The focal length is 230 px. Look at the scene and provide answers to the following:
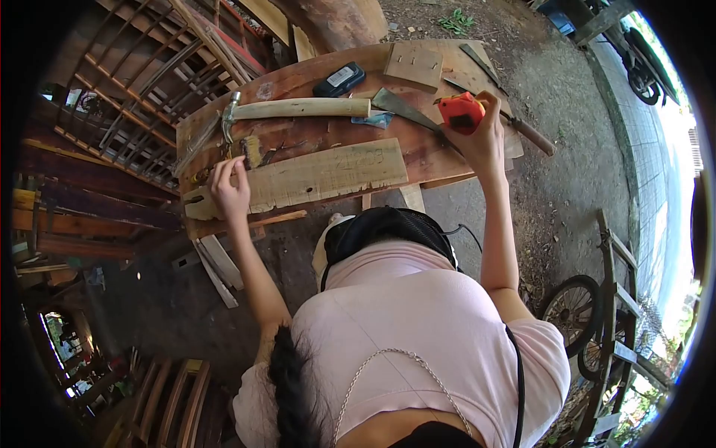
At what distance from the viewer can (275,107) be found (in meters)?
0.372

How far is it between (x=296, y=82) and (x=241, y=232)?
1.057 ft

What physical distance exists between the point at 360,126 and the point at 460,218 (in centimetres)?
109.9

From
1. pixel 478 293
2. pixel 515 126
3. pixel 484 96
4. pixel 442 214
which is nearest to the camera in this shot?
pixel 478 293

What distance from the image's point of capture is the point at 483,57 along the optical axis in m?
0.363

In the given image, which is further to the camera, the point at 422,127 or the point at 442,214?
the point at 442,214

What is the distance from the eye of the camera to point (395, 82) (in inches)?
15.27

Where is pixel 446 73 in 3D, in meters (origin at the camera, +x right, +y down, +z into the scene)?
(0.180, -0.327, 0.380)

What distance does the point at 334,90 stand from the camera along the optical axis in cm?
37.8

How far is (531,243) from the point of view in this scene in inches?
49.09

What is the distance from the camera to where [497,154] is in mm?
262

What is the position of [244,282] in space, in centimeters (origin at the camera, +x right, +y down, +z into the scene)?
(-21.6, 10.2, 37.6)

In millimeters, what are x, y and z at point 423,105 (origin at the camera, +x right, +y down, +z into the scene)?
(123, -241, 392)

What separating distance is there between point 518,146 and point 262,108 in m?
0.541

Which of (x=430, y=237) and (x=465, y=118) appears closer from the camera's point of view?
(x=465, y=118)

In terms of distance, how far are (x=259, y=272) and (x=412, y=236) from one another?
28.7 cm

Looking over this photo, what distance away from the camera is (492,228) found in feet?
1.006

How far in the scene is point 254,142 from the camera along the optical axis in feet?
1.310

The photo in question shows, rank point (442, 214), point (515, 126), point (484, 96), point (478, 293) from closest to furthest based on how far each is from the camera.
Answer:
point (478, 293) < point (484, 96) < point (515, 126) < point (442, 214)

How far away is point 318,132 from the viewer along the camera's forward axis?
1.325ft

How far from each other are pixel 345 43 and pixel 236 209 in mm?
1111

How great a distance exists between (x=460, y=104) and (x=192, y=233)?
0.614m
